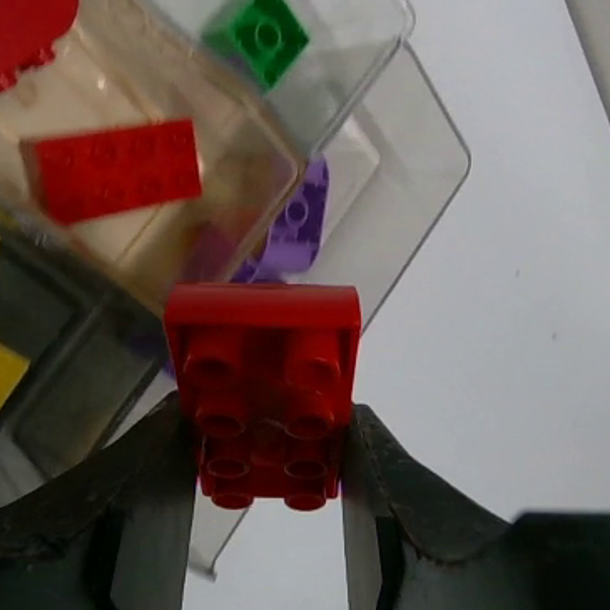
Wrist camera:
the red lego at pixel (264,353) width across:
3.1 centimetres
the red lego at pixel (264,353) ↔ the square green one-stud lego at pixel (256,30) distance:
20.1 centimetres
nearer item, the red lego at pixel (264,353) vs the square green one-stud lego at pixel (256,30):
the red lego
